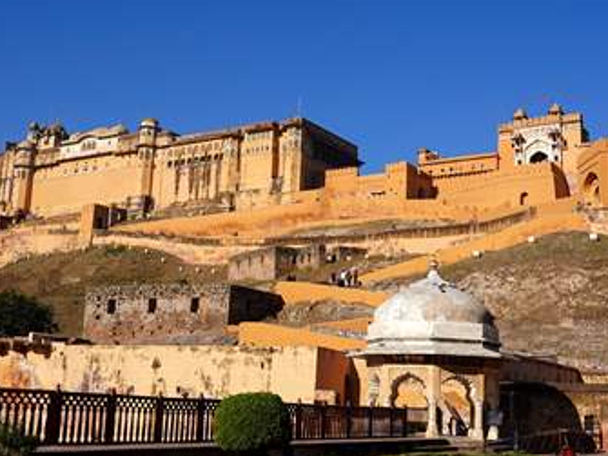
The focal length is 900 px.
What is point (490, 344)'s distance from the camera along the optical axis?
895 inches

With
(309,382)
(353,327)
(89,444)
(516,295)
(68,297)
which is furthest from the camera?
(68,297)

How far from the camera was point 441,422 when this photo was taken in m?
22.1

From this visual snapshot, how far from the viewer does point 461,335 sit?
22269 mm

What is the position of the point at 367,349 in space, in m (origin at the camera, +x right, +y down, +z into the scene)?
(1.63, 3.12, 23.02)

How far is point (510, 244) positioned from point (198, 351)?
30.5 metres

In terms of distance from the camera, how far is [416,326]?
22.5 meters

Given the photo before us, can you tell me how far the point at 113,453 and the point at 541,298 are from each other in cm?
3452

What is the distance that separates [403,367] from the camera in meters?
22.0

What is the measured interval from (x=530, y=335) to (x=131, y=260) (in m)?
42.0

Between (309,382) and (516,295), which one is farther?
(516,295)

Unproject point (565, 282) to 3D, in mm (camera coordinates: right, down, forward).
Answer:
(12880, 2684, 44005)

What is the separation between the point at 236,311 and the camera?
138 ft

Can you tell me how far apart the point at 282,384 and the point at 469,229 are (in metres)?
35.3

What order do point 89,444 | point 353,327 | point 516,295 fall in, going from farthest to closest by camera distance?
1. point 516,295
2. point 353,327
3. point 89,444

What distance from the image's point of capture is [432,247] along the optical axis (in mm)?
59310

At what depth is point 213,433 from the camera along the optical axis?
44.2ft

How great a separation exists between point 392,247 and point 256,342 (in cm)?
2991

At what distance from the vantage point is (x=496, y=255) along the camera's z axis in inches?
2014

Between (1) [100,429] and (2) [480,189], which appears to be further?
(2) [480,189]

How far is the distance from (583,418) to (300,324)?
51.1 feet

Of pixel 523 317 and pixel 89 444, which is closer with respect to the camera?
pixel 89 444

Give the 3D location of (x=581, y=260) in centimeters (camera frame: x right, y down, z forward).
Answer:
(1445, 170, 4648)
